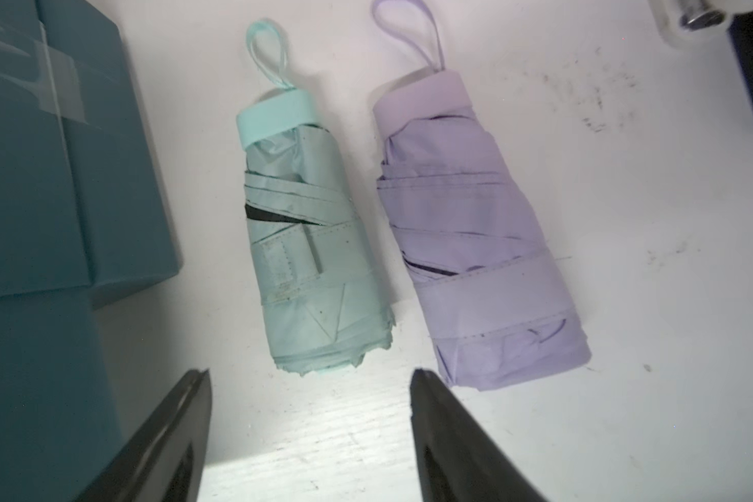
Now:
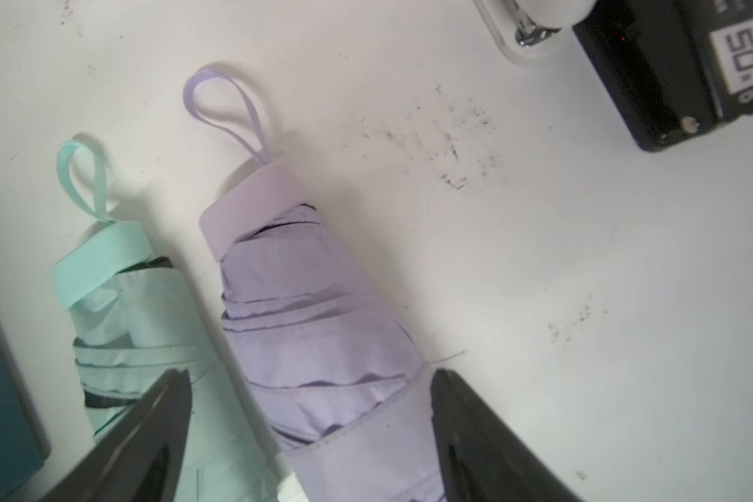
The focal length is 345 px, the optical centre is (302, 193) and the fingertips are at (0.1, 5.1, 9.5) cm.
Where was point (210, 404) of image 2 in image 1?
[358, 242]
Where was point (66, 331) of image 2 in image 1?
[221, 172]
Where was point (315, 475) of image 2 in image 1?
[453, 299]
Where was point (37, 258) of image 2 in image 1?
[203, 110]
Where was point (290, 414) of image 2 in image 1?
[438, 252]
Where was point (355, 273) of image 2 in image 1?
[507, 166]
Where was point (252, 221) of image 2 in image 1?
[427, 109]
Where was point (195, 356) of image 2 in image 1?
[351, 204]
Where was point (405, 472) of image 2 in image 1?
[529, 309]
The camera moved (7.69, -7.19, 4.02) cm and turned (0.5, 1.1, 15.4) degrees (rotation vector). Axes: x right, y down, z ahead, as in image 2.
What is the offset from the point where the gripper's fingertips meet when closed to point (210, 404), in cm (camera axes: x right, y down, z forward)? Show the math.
Same point in image 1: (358, 242)
Lens distortion: small
With the camera's turn undone = (358, 242) rotated by (-0.5, -1.1, -15.4) degrees = (363, 229)
Shift in y = 229 - 404 = -175 px
Pixels from centre = 229 - 193 = 36 px
Depth = (focal length · move down - pixels from centre · move ahead) / shift = (345 · (-7.19) - 36 · 4.02) / (-175) = (-2480.55 - 144.72) / (-175) = -2625.27 / (-175) = 15.0 cm
Right of the camera ≈ -4.0 cm
Down from the camera ≈ 8.6 cm
Offset = (right, down, depth) - fingertips = (-4.0, 8.6, 15.0) - (0.1, 5.1, 9.5) = (-4.1, 3.5, 5.5) cm
Between the fingers? no
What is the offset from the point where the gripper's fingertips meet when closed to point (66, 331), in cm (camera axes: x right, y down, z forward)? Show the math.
Same point in image 1: (221, 172)
Lens distortion: small
With the camera's turn undone = (221, 172) rotated by (-0.5, -1.1, -15.4) degrees = (212, 198)
Shift in x = 212 - 66 = 146 px
Pixels from centre = 212 - 302 = -90 px
Depth = (focal length · move right - pixels from centre · move ahead) / shift = (345 · 7.69 - (-90) · 4.02) / 146 = (2653.05 - (-361.8)) / 146 = 3014.85 / 146 = 20.6 cm
Right of the camera ≈ -14.2 cm
Down from the camera ≈ 7.7 cm
Offset = (right, down, depth) - fingertips = (-14.2, 7.7, 20.6) - (0.1, 5.1, 9.5) = (-14.3, 2.6, 11.1) cm
Between the fingers? no
